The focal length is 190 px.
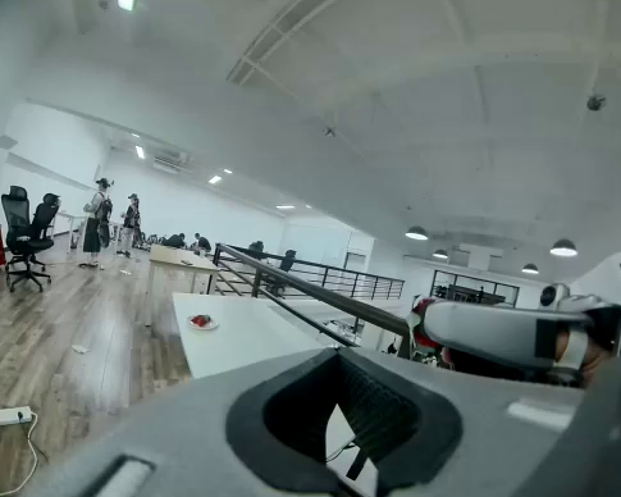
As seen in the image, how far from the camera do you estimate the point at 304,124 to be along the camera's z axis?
10.897 feet

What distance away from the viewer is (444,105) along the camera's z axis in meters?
2.108

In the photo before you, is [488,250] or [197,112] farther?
[488,250]

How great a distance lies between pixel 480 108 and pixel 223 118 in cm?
383.5

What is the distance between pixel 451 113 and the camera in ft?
7.136

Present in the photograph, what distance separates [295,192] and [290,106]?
5.189ft

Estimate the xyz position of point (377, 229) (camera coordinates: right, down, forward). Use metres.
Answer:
(2.021, -0.581, 5.648)

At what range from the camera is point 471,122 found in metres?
2.116

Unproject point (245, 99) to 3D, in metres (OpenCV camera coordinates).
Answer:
(-1.087, -2.352, 2.609)

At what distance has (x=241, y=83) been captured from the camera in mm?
2444

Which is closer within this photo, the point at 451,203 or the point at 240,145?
the point at 240,145

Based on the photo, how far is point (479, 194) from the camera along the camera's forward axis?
3.454 meters

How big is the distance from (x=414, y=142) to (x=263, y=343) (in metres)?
3.983

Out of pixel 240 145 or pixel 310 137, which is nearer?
pixel 240 145

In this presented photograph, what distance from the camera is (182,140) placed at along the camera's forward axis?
2312 millimetres

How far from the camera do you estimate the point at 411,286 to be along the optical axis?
5984 millimetres

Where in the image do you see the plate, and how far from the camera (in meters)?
[201, 322], 0.832 meters

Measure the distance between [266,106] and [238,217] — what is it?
402.9cm
